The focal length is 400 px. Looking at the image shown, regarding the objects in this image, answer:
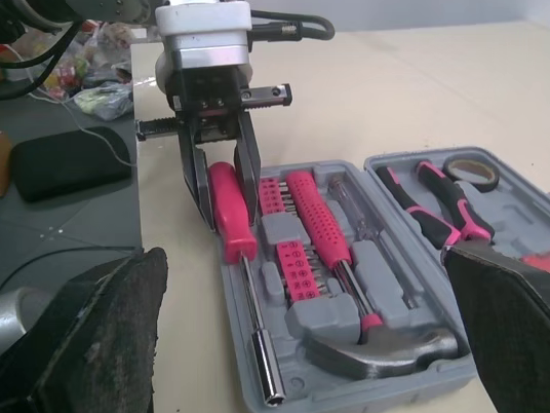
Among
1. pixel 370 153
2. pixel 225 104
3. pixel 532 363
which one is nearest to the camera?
pixel 532 363

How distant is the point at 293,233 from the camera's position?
0.852 ft

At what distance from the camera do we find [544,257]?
245 mm

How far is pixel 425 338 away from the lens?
207 mm

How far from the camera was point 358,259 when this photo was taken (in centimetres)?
24.8

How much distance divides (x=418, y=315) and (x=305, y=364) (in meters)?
0.069

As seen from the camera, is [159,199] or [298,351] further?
[159,199]

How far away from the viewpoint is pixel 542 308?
0.207 ft

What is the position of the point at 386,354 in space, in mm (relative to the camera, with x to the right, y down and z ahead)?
(54, 72, 194)

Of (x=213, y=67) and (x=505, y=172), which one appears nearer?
(x=213, y=67)

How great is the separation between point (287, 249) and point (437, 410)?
11.8 centimetres

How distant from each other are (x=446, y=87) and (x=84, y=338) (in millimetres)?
556

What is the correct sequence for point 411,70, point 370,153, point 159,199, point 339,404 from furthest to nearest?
point 411,70
point 370,153
point 159,199
point 339,404

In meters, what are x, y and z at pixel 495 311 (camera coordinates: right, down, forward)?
(0.042, 0.020, 0.075)

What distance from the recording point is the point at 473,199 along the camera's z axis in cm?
30.4

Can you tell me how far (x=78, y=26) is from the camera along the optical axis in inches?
12.09

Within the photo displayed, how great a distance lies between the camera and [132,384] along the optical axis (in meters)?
0.073

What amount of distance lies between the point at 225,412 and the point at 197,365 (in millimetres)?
28

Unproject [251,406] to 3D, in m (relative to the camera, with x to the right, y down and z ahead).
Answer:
(-0.010, 0.087, 0.174)

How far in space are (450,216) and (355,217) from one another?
2.76 inches

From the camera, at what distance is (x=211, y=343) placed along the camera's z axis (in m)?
0.211
